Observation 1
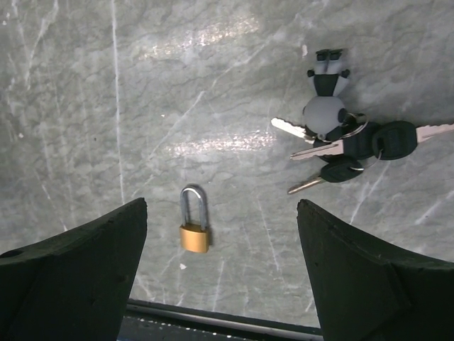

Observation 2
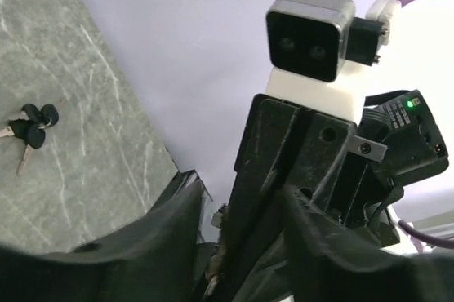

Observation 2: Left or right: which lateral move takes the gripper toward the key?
left
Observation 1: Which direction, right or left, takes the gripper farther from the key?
left
